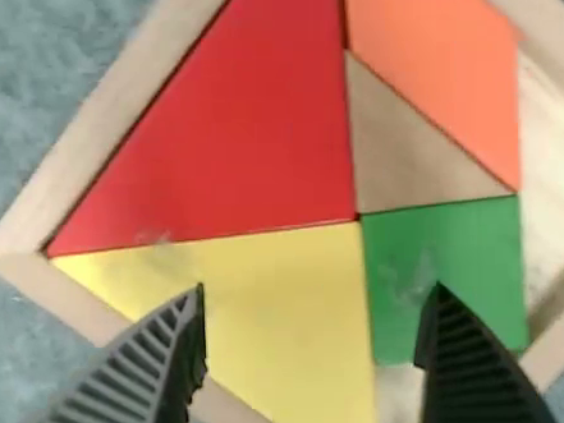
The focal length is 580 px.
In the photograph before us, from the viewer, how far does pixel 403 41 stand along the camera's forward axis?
110 millimetres

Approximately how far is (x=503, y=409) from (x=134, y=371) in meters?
0.06

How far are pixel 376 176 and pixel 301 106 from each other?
2.0 cm

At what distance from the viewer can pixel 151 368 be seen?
97 millimetres

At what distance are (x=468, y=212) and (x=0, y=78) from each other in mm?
96

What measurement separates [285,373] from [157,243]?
0.130ft

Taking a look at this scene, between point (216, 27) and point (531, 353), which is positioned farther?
point (531, 353)

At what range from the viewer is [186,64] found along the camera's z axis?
0.354 feet

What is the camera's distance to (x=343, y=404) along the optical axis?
0.421 feet

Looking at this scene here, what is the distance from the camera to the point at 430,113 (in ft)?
0.37

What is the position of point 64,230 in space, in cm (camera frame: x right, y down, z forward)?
(-4.4, 0.4, 11.6)

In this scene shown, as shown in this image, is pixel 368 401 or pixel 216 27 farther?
pixel 368 401

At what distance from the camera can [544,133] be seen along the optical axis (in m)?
0.12

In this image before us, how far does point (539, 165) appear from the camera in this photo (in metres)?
0.12

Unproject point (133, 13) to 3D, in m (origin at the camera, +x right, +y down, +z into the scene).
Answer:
(-0.029, -0.038, 0.112)

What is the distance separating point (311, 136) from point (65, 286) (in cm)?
5.9

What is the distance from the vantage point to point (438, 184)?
4.58 inches

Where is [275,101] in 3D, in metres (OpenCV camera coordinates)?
(-0.001, -0.021, 0.111)

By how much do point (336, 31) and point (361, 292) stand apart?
0.170 ft

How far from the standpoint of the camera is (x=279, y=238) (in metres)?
0.12
